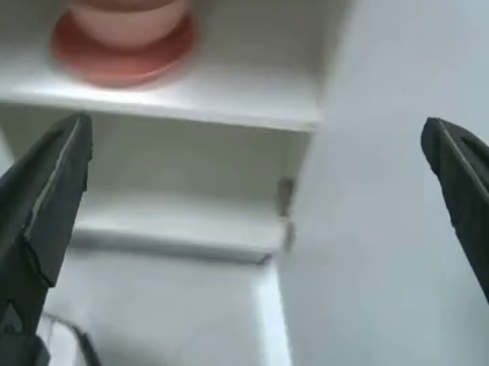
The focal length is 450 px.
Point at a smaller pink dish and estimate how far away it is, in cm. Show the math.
Pixel: (107, 67)
Edges: (51, 49), (188, 52)
Size in pixels = √((188 − 51)² + (52 − 49)²) = 137 px
Physical size ≈ 15.5 cm
Distance from the camera = focal length × physical size ÷ size in pixels = 450 × 15.5 ÷ 137 = 50.9 cm
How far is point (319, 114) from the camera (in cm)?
47.7
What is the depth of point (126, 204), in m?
0.726
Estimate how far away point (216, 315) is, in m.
0.754
